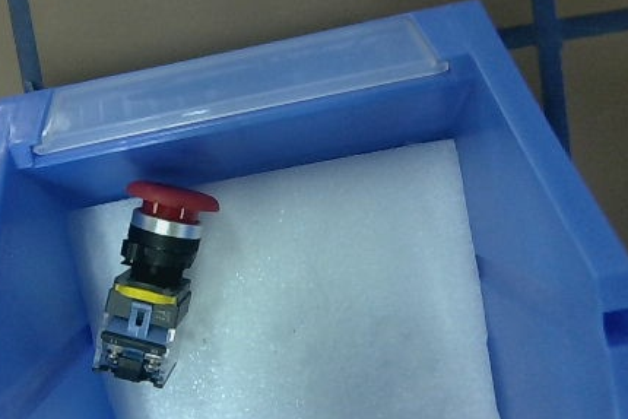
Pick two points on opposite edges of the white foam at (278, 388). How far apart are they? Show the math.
Actual span ≈ 16.5 cm
Edge pixels: (116, 413), (487, 358)
Apparent span = √((487 - 116)² + (413 - 358)²) = 375 px
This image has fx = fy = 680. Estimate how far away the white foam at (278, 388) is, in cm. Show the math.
Depth = focal length · actual span / apparent span = 680 · 16.5 / 375 = 29.9 cm
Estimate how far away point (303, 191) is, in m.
0.290
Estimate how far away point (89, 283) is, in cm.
29.9
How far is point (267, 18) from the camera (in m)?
0.300
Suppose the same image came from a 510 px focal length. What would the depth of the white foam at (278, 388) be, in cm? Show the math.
Depth = focal length · actual span / apparent span = 510 · 16.5 / 375 = 22.4 cm
